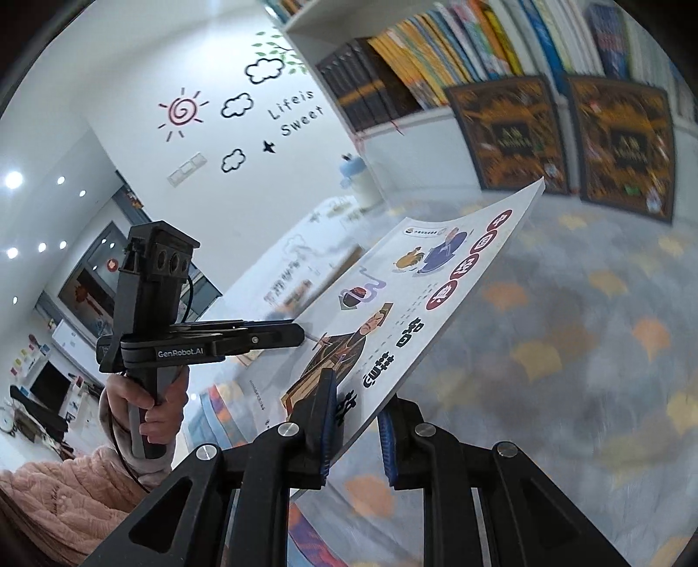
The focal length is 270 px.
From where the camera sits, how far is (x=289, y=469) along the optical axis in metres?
0.066

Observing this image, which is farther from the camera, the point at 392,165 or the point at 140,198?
the point at 140,198

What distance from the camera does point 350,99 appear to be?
0.528 meters

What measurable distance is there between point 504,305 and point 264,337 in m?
0.260

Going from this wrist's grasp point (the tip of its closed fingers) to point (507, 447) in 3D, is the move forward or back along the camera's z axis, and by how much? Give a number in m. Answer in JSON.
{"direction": "back", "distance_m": 0.066}

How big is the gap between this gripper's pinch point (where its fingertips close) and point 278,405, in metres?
0.073

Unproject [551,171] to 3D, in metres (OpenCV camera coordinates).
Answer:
(0.359, -0.248, 0.335)

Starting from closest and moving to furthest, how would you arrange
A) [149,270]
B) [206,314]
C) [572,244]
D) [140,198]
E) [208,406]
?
[149,270]
[572,244]
[208,406]
[206,314]
[140,198]

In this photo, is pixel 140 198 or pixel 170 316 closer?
pixel 170 316

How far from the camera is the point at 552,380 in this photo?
19.2cm

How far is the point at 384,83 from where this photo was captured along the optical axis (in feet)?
1.460

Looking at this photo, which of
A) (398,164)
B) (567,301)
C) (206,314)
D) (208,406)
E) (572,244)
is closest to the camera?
(567,301)

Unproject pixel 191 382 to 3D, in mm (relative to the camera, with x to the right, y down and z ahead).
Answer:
(-356, 164, 503)

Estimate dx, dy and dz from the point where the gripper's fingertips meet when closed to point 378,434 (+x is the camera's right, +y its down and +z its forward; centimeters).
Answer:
(2.6, 9.1, 12.2)

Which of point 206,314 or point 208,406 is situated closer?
point 208,406

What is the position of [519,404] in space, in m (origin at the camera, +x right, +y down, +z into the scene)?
(0.151, 0.087, 0.198)

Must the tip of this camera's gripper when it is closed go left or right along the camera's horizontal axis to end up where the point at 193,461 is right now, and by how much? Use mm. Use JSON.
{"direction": "left", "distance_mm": 48}

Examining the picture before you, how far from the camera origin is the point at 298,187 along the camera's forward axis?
170.6 cm

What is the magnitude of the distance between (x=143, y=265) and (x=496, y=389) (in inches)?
12.45

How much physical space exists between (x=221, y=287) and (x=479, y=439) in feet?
5.505

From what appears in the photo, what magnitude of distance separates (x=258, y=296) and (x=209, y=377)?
234 millimetres

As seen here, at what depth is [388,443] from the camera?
0.262 feet

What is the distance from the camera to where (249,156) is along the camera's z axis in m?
1.437

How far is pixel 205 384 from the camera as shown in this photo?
47.1 cm

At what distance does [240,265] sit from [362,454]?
1597 millimetres

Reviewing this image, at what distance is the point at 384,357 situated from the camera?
0.391ft

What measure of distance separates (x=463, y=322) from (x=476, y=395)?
9.4 centimetres
